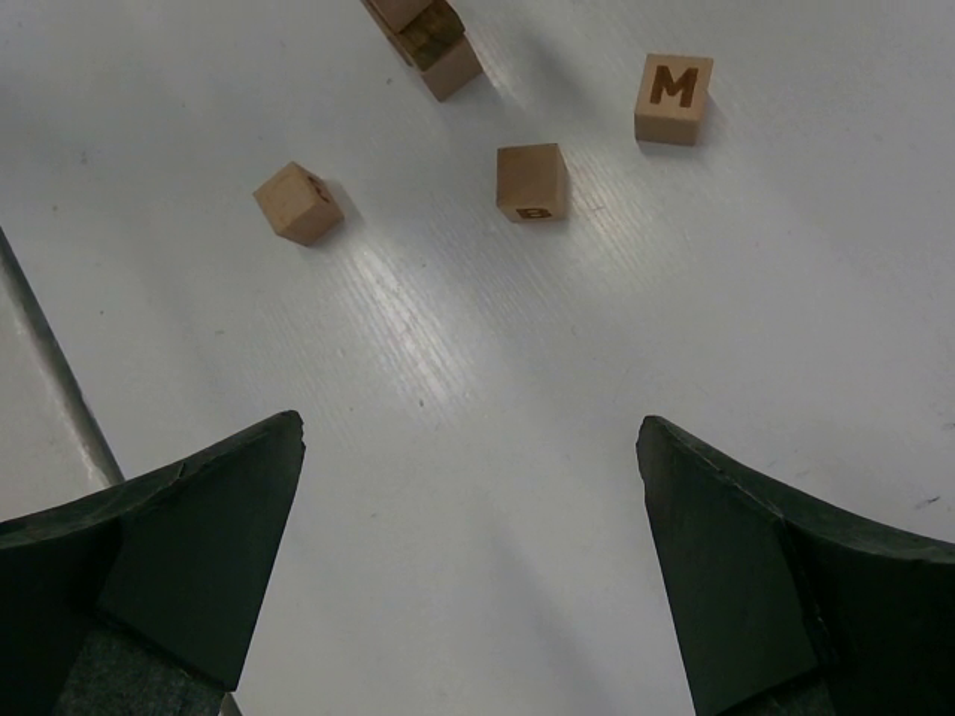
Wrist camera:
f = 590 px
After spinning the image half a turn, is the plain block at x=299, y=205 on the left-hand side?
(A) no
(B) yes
A
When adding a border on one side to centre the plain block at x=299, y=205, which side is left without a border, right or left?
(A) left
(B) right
B
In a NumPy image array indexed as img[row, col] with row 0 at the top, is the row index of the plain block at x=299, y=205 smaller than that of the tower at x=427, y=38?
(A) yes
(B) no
B
